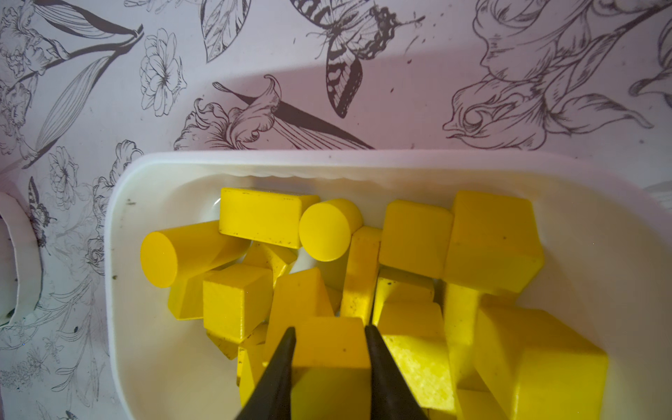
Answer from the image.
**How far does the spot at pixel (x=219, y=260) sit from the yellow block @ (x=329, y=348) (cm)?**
10.5

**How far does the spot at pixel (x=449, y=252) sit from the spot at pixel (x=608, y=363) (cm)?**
5.9

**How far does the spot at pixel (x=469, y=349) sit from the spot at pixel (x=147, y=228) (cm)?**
19.7

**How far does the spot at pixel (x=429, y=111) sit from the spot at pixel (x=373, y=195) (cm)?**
5.4

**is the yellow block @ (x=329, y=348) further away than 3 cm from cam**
yes

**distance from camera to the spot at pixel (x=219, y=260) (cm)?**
15.2

